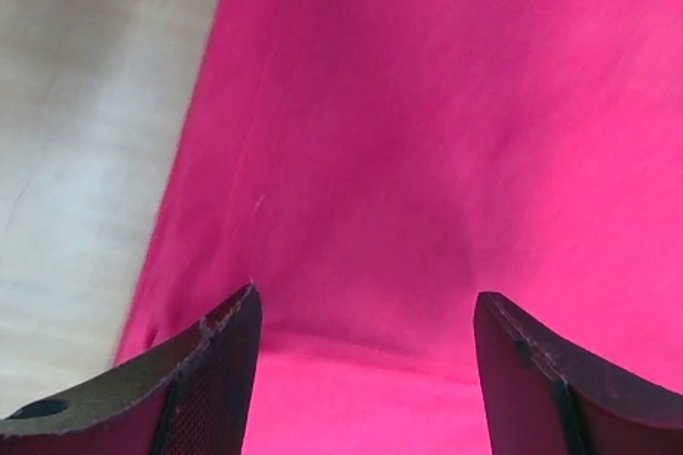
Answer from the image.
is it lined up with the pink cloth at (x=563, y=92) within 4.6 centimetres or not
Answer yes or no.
No
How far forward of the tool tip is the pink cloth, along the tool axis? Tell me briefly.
3.8 centimetres from the fingertips.
